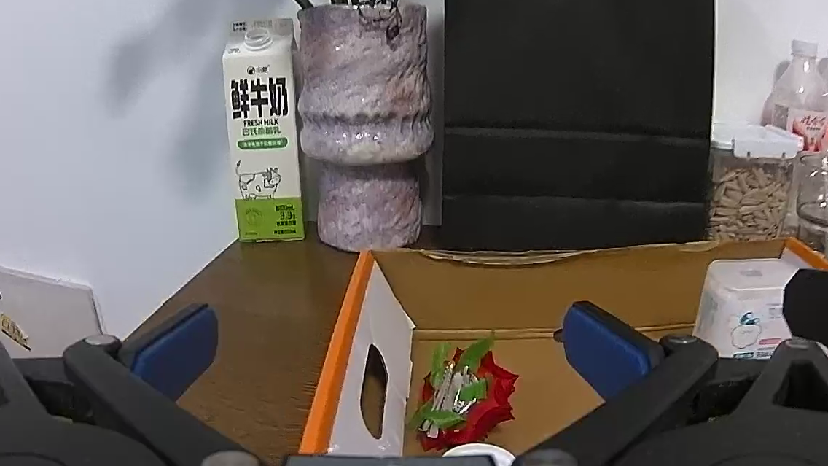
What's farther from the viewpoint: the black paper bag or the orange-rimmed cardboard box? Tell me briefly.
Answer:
That would be the black paper bag.
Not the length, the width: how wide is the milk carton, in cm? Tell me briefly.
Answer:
Approximately 7.3 centimetres.
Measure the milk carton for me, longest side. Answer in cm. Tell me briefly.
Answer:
About 24.2 centimetres.
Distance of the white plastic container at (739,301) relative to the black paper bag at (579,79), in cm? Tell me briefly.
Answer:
Roughly 26.4 centimetres.
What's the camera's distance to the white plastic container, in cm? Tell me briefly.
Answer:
The camera is 26.1 centimetres from the white plastic container.
